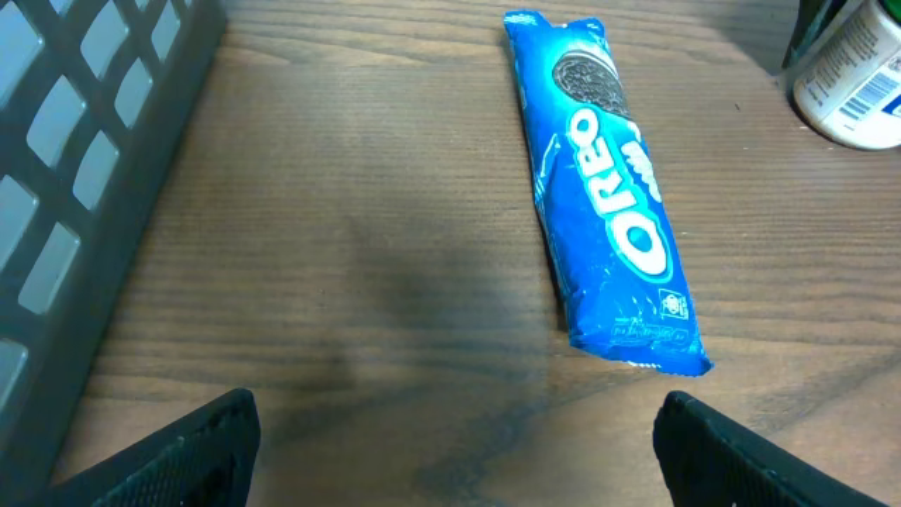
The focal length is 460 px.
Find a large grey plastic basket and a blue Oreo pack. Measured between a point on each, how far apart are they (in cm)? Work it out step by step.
Large grey plastic basket: at (104, 58), depth ≈ 14.6 cm
Blue Oreo pack: at (599, 203), depth ≈ 19.2 cm
Offset in the image plane ≈ 17.9 cm
Depth offset = 19.2 - 14.6 = 4.6 cm
Total distance = sqrt(offset in the image plane^2 + depth offset^2) = sqrt(17.9^2 + 4.6^2) = 18.5 cm
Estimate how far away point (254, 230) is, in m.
0.20
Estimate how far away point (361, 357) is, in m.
0.18
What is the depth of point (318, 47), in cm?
26.1
